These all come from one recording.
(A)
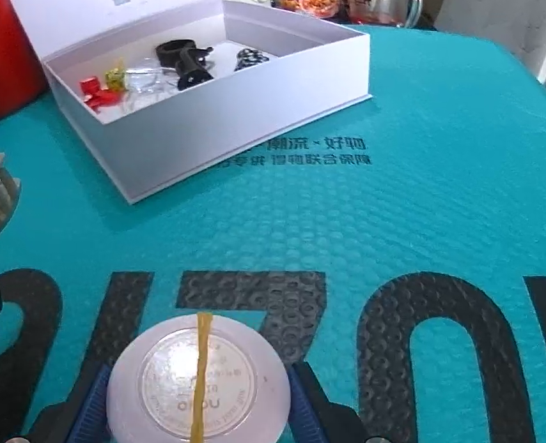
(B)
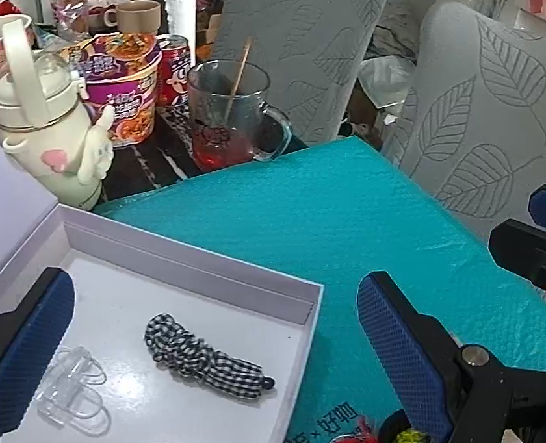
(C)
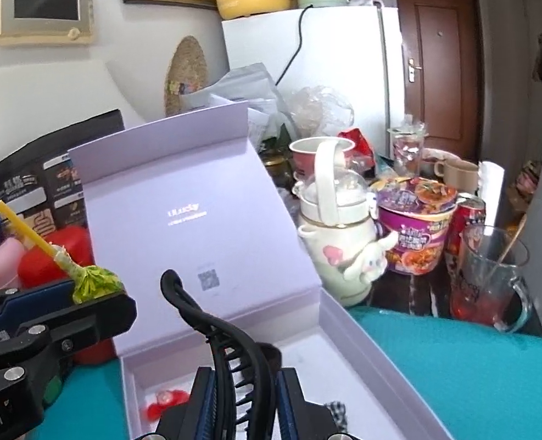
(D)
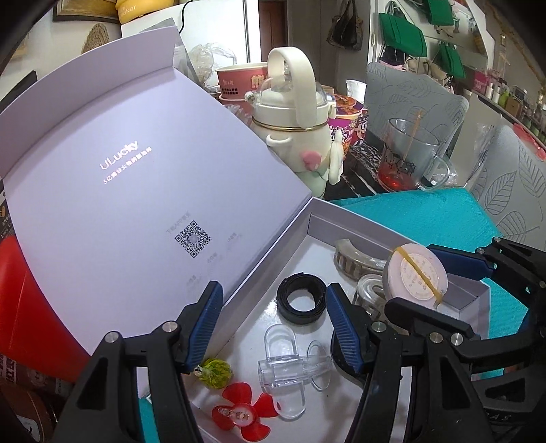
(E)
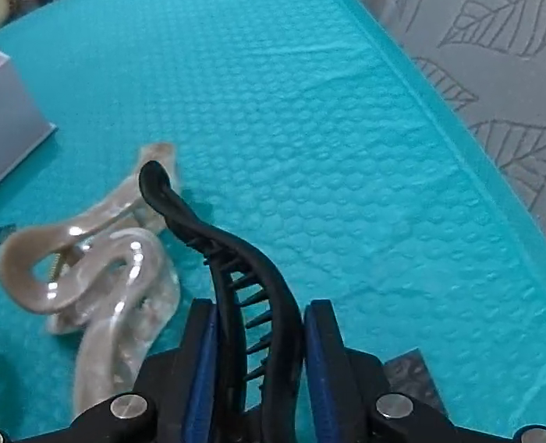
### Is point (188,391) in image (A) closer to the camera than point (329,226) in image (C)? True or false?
true

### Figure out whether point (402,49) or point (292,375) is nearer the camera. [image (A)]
point (292,375)

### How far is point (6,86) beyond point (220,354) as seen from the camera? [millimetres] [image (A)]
248 millimeters

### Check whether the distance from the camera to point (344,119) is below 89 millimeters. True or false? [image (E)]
false

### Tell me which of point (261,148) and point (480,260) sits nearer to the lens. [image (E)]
point (480,260)

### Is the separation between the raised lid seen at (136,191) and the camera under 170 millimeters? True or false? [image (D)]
true

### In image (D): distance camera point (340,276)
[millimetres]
199 millimeters

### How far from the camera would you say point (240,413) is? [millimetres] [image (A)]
100 millimeters

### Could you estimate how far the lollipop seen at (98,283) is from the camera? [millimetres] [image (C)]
134 millimeters

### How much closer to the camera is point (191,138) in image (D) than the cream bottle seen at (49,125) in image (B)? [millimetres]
129 millimeters

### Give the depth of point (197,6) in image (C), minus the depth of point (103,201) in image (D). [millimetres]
787 millimeters

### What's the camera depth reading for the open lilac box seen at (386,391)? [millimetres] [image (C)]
256 millimeters

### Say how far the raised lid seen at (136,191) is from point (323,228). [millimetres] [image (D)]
174 millimeters

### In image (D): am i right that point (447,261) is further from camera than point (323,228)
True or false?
false

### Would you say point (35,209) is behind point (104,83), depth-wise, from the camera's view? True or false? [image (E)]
false

